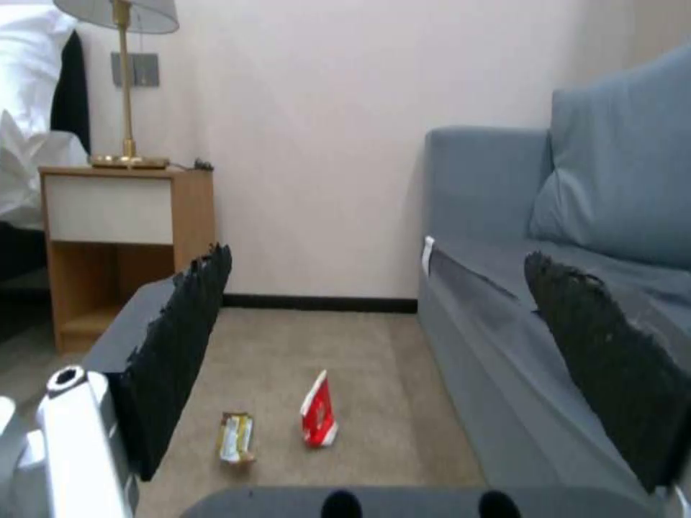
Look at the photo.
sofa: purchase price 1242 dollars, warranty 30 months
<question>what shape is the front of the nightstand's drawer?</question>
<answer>it's a rectangle.</answer>
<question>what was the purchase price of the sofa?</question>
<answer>1242 dollars</answer>
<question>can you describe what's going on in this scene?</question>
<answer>it's a view from a gripper in what looks like a bedroom or hotel room, with its dark jaws reaching in from both sides. there's furniture along the pale wall, and a couple of small packets are sitting on the carpet.</answer>
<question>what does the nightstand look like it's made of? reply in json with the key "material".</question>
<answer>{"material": "wood"}</answer>
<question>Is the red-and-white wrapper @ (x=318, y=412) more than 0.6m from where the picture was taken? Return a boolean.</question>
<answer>true</answer>
